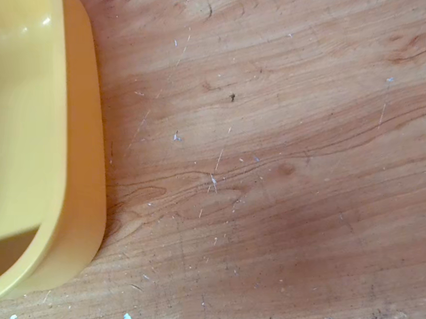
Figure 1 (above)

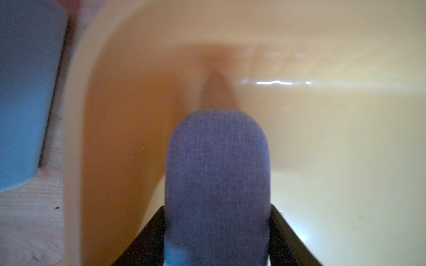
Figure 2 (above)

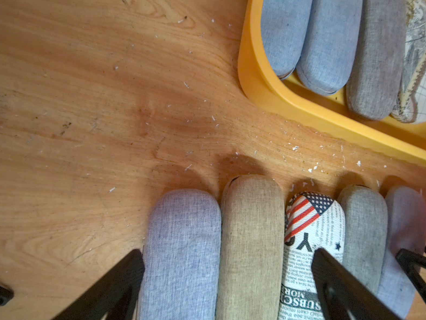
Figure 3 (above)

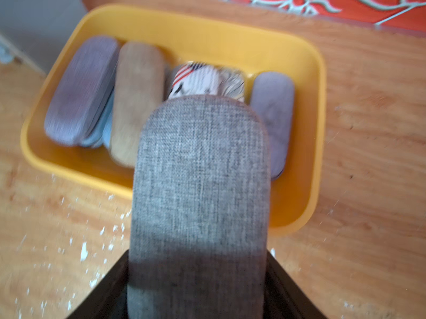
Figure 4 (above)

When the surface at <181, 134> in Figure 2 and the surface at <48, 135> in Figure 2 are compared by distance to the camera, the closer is the surface at <181, 134> in Figure 2.
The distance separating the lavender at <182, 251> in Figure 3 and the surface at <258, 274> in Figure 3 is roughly 7cm.
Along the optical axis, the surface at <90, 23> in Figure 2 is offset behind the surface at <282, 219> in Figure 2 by 4cm.
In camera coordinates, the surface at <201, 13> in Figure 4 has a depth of 36cm.
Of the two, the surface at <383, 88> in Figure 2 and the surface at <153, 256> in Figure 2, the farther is the surface at <383, 88> in Figure 2.
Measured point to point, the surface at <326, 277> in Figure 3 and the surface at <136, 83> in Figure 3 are 19cm apart.
